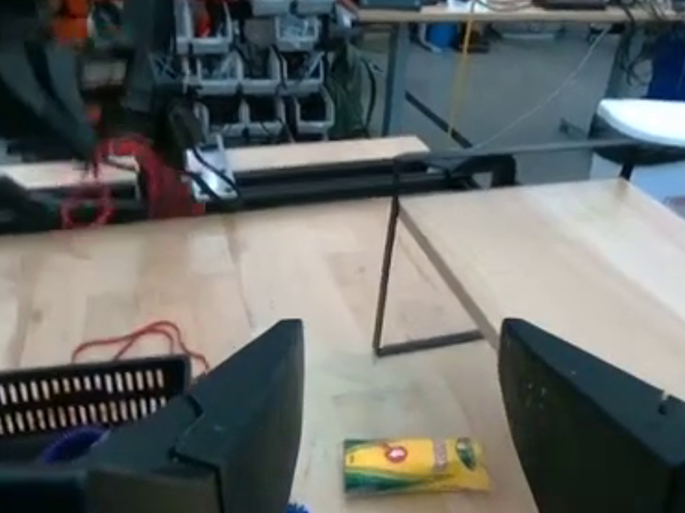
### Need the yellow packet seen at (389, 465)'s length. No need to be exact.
9 cm

